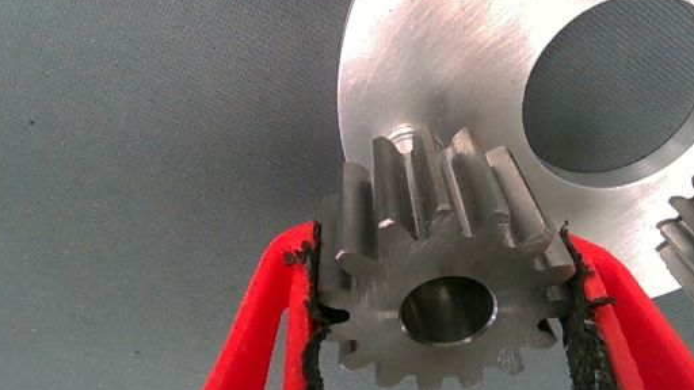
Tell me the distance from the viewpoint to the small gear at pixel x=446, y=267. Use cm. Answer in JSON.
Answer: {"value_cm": 8.0}
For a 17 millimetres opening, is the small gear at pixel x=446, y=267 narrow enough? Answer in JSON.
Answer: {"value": false}
